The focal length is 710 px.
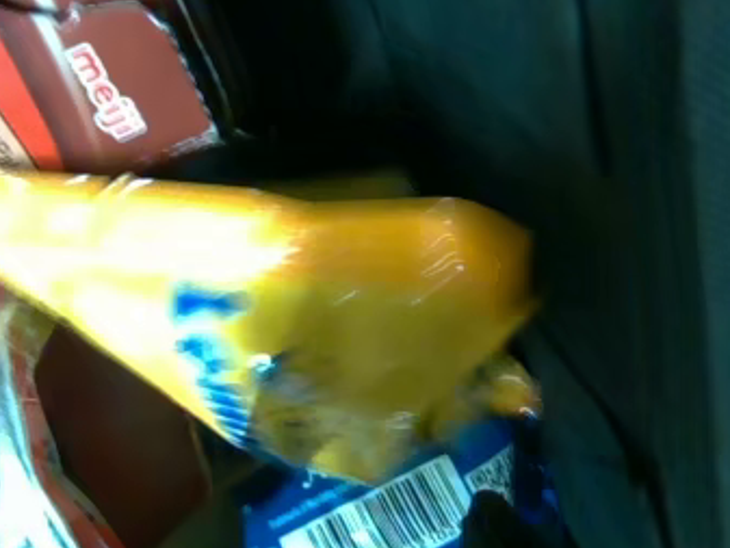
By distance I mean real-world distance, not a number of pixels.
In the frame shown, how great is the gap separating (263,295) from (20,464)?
1.54 inches

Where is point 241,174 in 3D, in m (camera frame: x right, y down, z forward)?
(-0.016, -0.013, 0.088)

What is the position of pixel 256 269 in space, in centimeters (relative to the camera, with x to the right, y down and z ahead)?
(-1.1, 0.0, 7.2)

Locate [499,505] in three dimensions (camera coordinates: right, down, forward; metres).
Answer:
(0.017, 0.029, 0.088)

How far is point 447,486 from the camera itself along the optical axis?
126 mm

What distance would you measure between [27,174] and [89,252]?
0.041ft

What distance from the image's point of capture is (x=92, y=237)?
0.249 ft

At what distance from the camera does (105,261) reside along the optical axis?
0.076 m

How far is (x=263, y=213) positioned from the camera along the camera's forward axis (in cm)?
7.2

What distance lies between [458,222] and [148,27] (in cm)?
4.0

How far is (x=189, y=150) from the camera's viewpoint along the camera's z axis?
8.5cm

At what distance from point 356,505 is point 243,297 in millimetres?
68

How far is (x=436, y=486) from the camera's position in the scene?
12.6 cm

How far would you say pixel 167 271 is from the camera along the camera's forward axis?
7.4 cm

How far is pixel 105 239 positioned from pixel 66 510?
0.035 metres

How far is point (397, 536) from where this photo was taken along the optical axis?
12.9 centimetres

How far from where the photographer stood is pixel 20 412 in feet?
0.277
